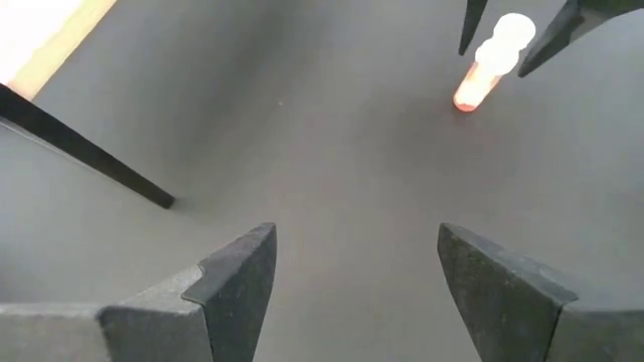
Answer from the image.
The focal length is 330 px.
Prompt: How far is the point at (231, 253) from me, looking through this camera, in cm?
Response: 8.0

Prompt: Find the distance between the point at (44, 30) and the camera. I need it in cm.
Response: 13.1

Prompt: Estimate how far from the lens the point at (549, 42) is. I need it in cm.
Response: 20.5

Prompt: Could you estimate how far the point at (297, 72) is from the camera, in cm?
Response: 30.0

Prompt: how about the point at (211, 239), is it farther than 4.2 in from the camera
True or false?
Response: True.

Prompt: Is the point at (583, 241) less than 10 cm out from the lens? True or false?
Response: False.

